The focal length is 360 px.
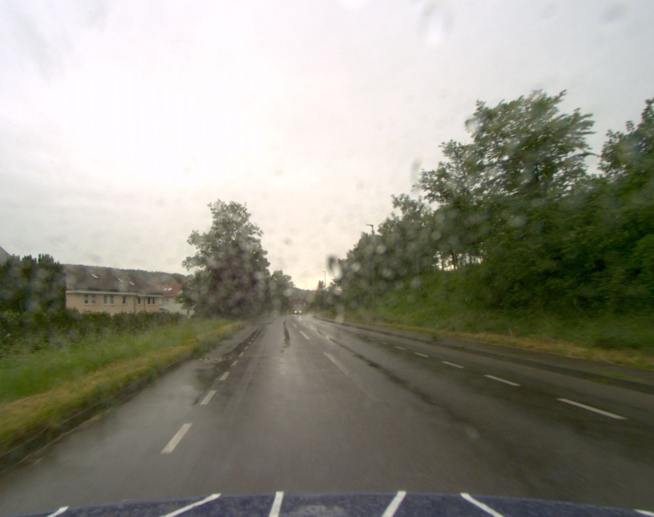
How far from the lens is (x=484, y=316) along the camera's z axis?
56.5 ft

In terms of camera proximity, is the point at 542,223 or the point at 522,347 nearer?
the point at 522,347

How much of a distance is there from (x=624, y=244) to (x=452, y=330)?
23.8 feet

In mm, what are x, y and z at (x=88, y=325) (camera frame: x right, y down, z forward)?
(-10139, 2775, 13856)

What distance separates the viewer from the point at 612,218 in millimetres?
12123

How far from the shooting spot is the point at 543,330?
41.9 ft

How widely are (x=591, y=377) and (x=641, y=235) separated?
20.2ft

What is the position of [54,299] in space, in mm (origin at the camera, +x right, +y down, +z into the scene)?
(-20054, 2890, 23881)

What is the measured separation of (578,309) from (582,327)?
2.45 m

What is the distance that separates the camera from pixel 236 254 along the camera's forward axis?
145 feet

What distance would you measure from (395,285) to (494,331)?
29948 mm

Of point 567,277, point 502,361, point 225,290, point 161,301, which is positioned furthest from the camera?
point 161,301

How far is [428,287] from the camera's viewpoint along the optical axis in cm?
3164

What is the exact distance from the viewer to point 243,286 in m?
37.1

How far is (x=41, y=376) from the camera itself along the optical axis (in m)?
5.23

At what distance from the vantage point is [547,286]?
1295cm

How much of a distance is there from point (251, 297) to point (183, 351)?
962 inches

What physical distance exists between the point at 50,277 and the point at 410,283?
30.1 meters

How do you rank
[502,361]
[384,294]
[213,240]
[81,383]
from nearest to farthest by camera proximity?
[81,383] → [502,361] → [384,294] → [213,240]

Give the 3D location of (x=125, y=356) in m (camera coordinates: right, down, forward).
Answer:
(-5.21, 2.48, 8.43)

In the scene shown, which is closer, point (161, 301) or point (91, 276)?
point (91, 276)

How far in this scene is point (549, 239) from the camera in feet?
42.9

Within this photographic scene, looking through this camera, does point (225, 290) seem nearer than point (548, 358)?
No
